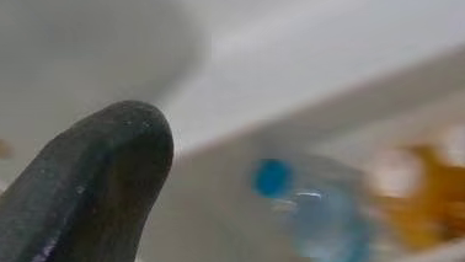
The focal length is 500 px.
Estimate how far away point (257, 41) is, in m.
0.326
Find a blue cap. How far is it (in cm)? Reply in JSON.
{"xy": [272, 180], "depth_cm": 41.7}
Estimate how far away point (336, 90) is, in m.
0.287
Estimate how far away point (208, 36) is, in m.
0.328
